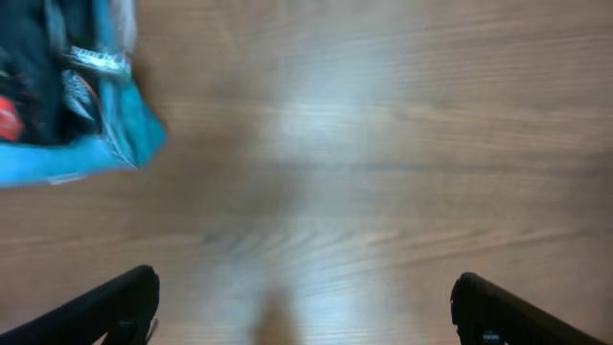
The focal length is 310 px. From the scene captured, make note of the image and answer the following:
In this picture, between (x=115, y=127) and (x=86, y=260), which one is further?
(x=86, y=260)

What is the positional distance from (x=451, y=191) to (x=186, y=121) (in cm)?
34.8

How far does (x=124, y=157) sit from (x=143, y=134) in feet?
0.10

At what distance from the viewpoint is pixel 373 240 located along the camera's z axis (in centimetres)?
40.9

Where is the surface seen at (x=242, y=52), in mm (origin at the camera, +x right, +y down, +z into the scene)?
(-76, -141, 363)

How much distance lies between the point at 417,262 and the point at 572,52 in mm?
344

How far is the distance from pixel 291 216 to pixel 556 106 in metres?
0.38

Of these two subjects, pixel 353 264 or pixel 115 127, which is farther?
pixel 353 264

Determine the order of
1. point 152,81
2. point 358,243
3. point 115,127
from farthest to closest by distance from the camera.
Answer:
point 358,243 → point 152,81 → point 115,127

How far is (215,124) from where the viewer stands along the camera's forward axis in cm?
37.0

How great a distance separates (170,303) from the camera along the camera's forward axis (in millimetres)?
392

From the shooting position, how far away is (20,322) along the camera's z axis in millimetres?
376

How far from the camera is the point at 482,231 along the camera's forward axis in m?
0.42

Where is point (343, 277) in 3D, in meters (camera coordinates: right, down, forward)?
(0.047, 0.138, 0.411)

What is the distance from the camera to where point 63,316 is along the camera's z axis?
6.2 cm

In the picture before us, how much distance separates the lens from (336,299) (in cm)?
41.4

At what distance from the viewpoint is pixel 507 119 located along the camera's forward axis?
40.8 cm
